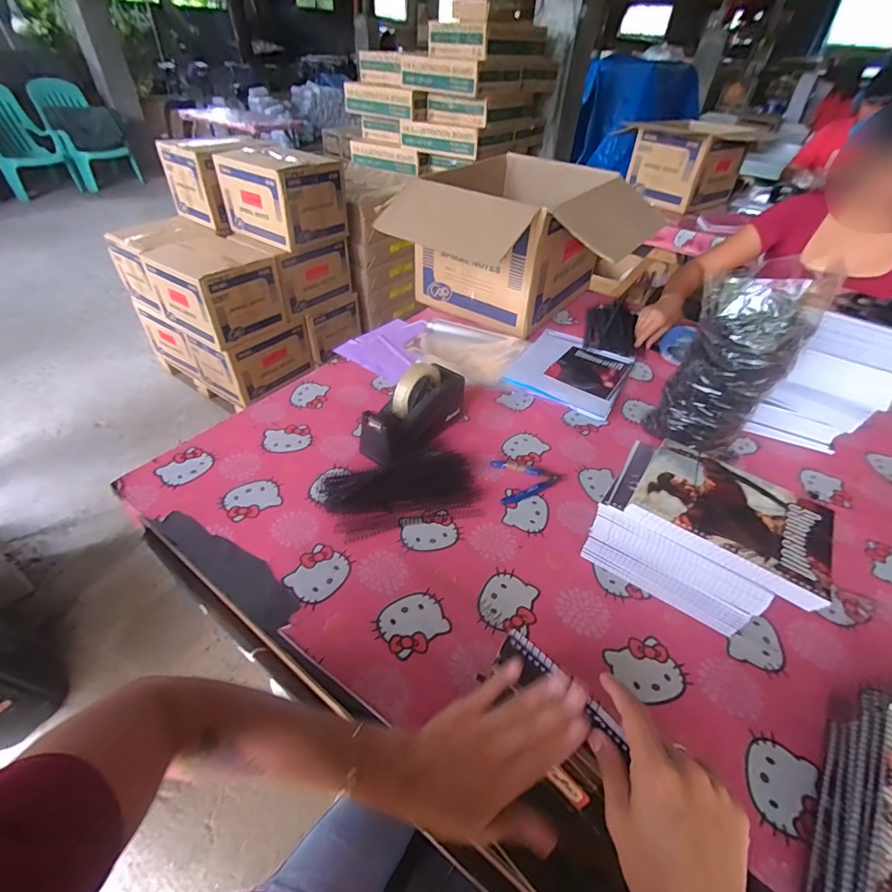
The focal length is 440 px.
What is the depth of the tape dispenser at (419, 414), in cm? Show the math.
Endpoints: (366, 457), (454, 372)
True size ≈ 20.8 cm
Size in pixels = sqrt((454 - 366)^2 + (457 - 372)^2) = 122 px
Distance = focal length * true size / size in pixels = 440 * 20.8 / 122 = 75.0 cm
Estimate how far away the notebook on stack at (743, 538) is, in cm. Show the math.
Endpoints: (637, 483), (831, 569)
True size ≈ 24.5 cm
Size in pixels = sqrt((831 - 637)^2 + (569 - 483)^2) = 212 px
Distance = focal length * true size / size in pixels = 440 * 24.5 / 212 = 50.8 cm
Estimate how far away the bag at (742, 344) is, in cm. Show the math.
Endpoints: (793, 258), (686, 448)
True size ≈ 34.5 cm
Size in pixels = sqrt((793 - 686)^2 + (448 - 258)^2) = 218 px
Distance = focal length * true size / size in pixels = 440 * 34.5 / 218 = 69.6 cm
